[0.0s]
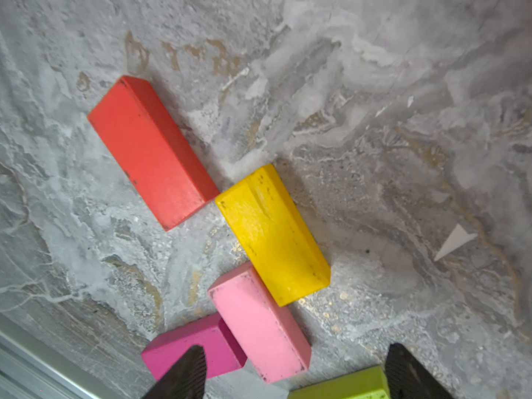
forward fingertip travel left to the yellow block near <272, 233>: 0.036 m
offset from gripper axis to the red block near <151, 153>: left 0.068 m, up 0.062 m
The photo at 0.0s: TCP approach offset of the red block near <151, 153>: 0.050 m
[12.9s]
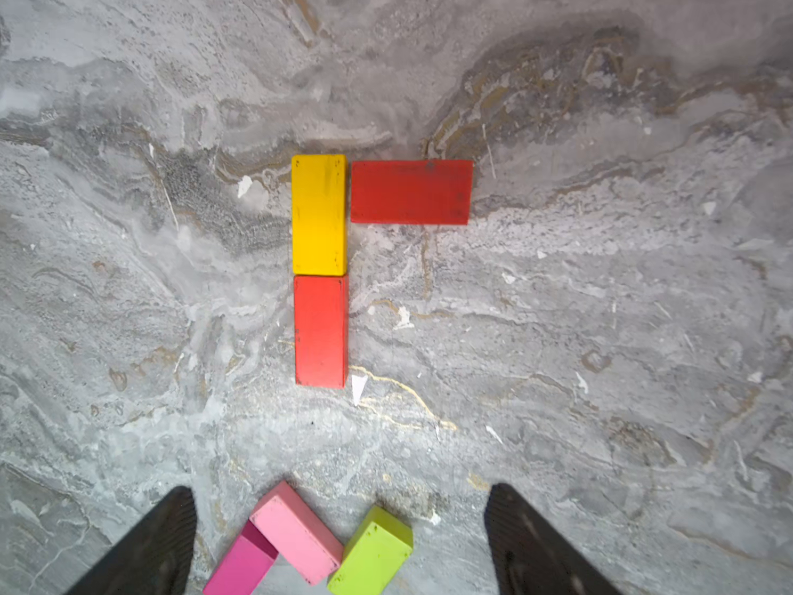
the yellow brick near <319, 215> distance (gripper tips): 0.138 m
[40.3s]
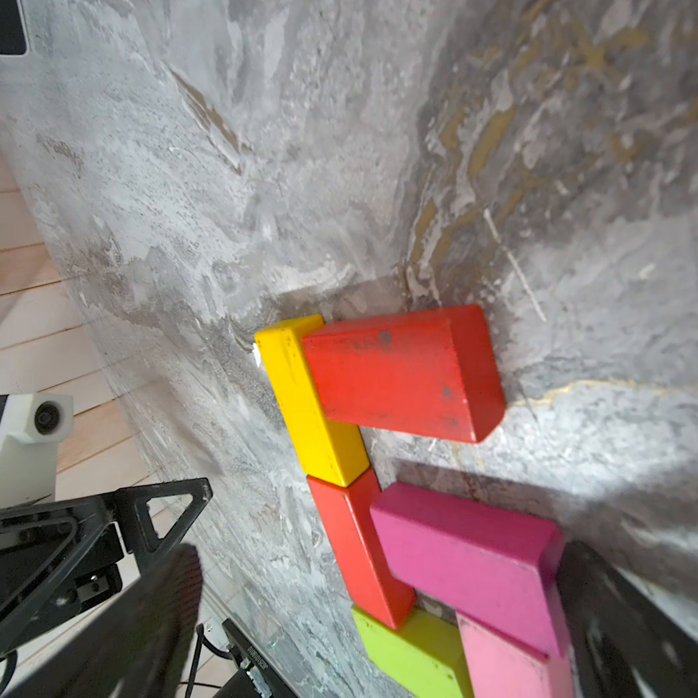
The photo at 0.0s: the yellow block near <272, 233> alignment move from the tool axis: left 0.012 m, up 0.032 m
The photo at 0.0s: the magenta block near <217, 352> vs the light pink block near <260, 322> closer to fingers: the light pink block
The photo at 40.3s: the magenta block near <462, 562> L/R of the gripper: right
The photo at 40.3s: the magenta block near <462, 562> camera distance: 0.111 m
